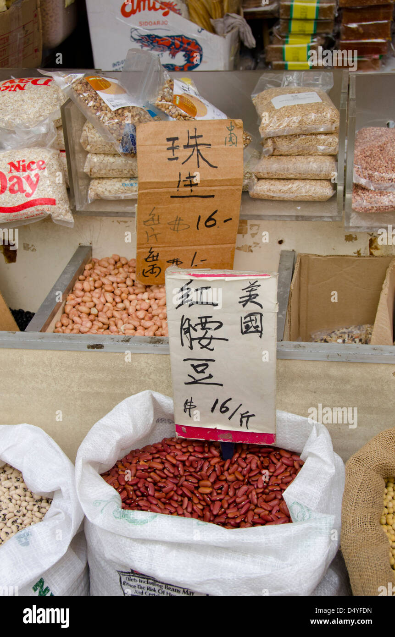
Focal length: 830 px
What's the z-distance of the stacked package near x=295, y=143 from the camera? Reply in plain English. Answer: Somewhere near 1.6 m.
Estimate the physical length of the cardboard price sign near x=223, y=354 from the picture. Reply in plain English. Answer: Best guess, 0.3 m.
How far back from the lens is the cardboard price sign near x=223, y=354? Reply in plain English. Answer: Close to 1.4 m.
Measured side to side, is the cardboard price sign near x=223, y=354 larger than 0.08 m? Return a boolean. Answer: True
